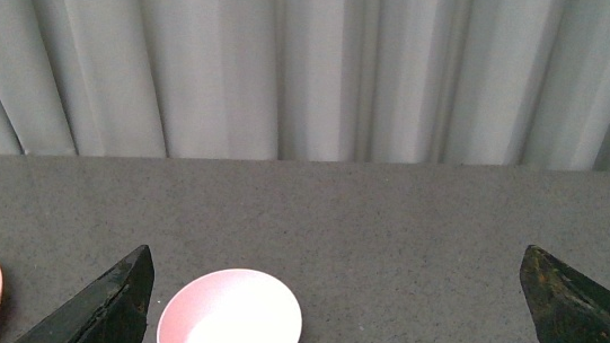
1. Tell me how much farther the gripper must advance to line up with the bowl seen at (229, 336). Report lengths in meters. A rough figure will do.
about 0.20 meters
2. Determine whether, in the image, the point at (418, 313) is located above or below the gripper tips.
below
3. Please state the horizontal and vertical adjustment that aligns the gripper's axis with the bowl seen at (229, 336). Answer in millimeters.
left by 67 millimeters, down by 289 millimeters
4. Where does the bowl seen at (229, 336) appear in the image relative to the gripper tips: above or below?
below
